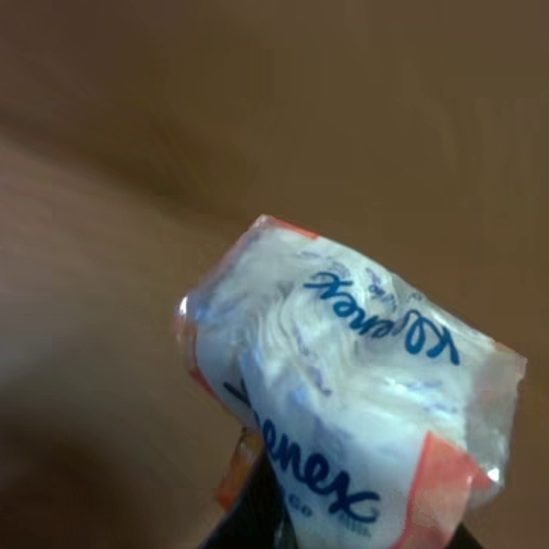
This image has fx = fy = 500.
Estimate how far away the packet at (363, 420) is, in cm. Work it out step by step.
Physical size ≈ 5.7 cm
Opposite edges: (182, 303), (486, 499)
Apparent size = √((486 − 182)² + (499 − 303)²) = 362 px
Distance = focal length × physical size ÷ apparent size = 500 × 5.7 ÷ 362 = 7.9 cm
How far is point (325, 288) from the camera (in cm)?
8.0
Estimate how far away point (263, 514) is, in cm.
6.1
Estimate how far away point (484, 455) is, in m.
0.071
